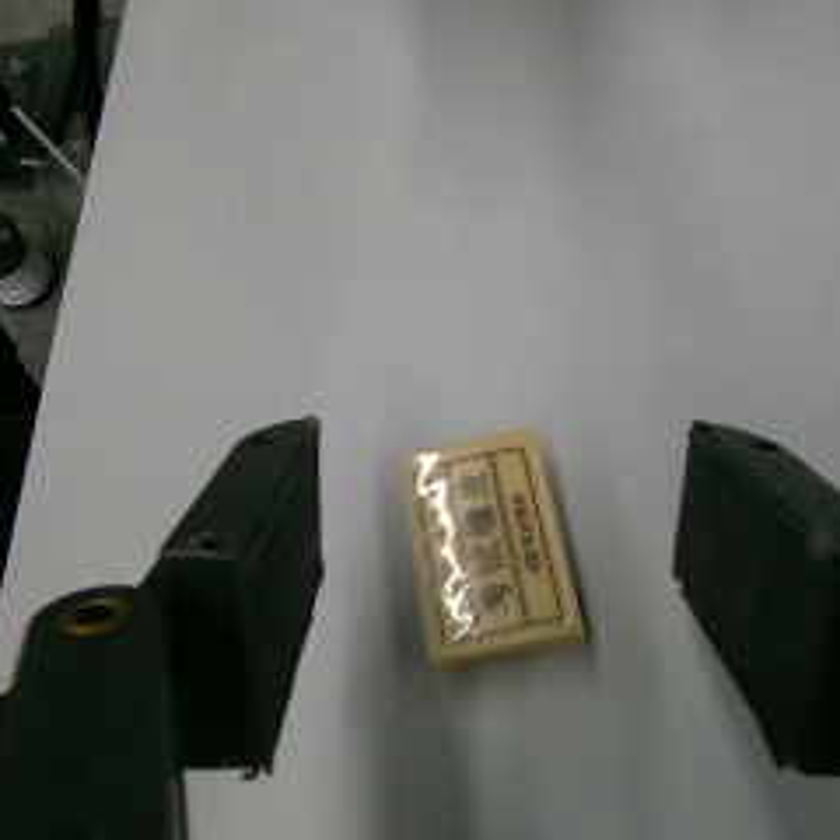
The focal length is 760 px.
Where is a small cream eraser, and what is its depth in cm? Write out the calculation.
Position in the image: (491, 547)
Opposite edges: (467, 441), (509, 654)
Apparent span = sqrt((509 - 467)^2 + (654 - 441)^2) = 217 px
True span: about 3.3 cm
Depth = focal length * true span / apparent span = 760 * 3.3 / 217 = 11.6 cm
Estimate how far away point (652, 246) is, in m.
0.147
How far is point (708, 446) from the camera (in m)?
0.090
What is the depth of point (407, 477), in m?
0.120
